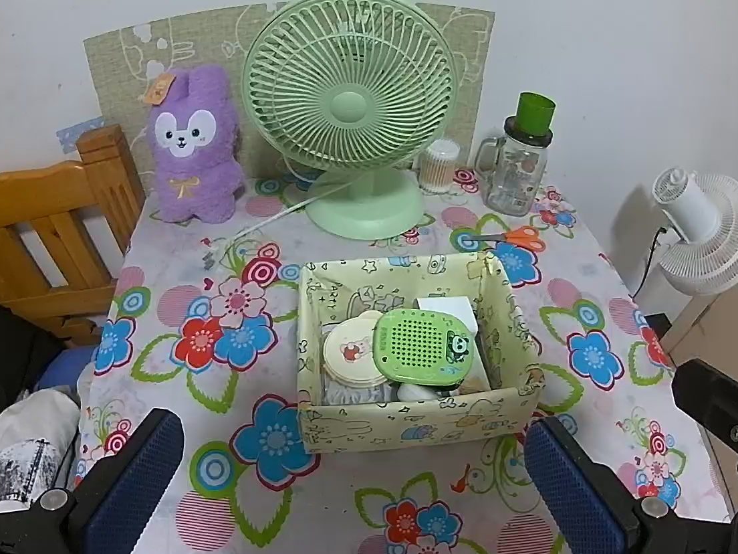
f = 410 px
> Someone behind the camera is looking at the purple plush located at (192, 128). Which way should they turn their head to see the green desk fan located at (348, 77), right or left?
right
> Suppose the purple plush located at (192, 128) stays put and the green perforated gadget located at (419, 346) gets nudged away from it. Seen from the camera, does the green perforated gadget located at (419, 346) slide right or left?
right
